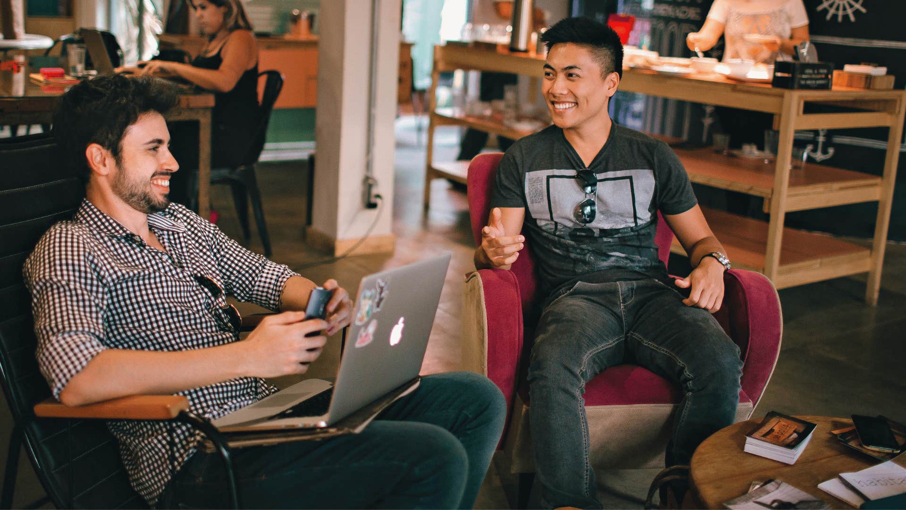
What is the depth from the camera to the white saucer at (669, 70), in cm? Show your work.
Edges: (651, 67), (691, 72)
Physical size parallel to the image plane ≈ 19.2 cm
Apparent size = sqrt((691 - 651)^2 + (72 - 67)^2) = 40 px
Focal length ≈ 830 px
Depth = focal length * physical size / apparent size = 830 * 19.2 / 40 = 398.4 cm
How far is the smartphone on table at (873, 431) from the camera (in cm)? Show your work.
Edges: (851, 415), (899, 451)
Physical size parallel to the image plane ≈ 12.7 cm
Apparent size = sqrt((899 - 851)^2 + (451 - 415)^2) = 60 px
Depth = focal length * physical size / apparent size = 830 * 12.7 / 60 = 175.7 cm
